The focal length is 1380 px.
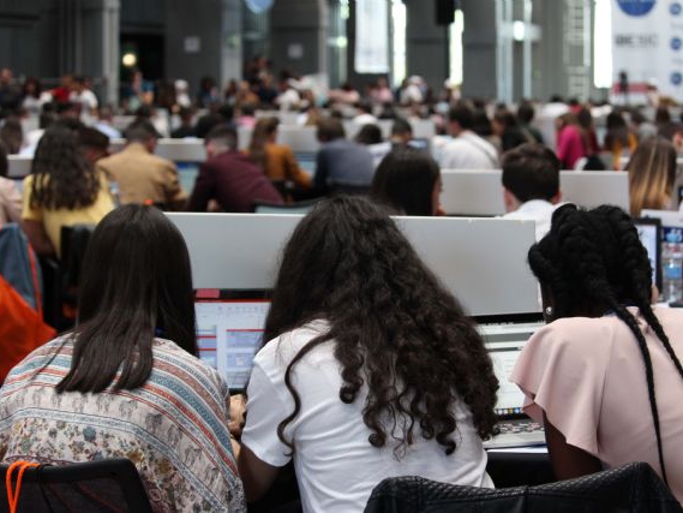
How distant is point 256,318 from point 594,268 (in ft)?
3.69

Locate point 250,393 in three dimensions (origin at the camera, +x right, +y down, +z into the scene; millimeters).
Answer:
(-185, 278, 2798)

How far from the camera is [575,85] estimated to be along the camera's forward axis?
42.3 meters

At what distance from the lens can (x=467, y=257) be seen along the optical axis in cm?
370

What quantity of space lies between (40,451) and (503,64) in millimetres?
36266

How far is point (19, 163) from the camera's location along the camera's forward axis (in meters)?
8.93

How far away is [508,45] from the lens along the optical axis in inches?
1527

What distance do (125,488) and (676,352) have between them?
1157 mm

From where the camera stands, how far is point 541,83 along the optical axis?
41.8 m

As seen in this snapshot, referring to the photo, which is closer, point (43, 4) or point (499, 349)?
point (499, 349)

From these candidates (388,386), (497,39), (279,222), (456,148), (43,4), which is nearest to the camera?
(388,386)

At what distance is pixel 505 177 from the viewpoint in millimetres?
5543

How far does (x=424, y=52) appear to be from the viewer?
3649 centimetres

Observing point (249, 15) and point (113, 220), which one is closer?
point (113, 220)

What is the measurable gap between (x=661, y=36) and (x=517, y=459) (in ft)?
27.1

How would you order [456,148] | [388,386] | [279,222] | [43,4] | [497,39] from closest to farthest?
[388,386], [279,222], [456,148], [43,4], [497,39]

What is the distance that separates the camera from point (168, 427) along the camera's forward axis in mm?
2733

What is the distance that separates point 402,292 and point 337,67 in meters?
38.2

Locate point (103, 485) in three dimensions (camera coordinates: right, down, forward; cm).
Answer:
(-43, 42, 252)

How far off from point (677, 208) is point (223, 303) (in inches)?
153

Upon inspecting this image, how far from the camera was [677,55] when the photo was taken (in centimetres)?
1108

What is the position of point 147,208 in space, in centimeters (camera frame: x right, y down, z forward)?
(-43, -11, 305)

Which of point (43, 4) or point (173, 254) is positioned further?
point (43, 4)
